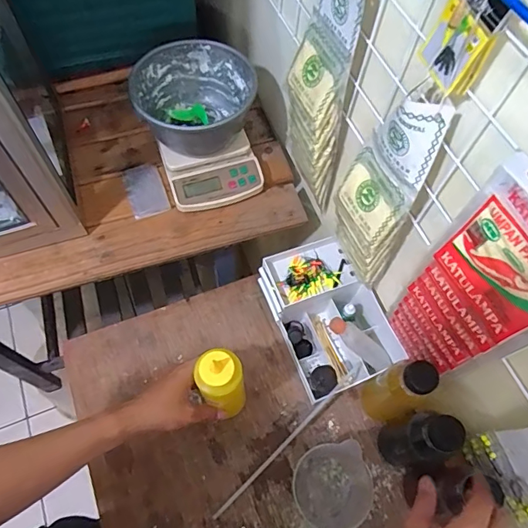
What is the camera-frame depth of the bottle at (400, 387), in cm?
62.6
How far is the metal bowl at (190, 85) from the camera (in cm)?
73.4
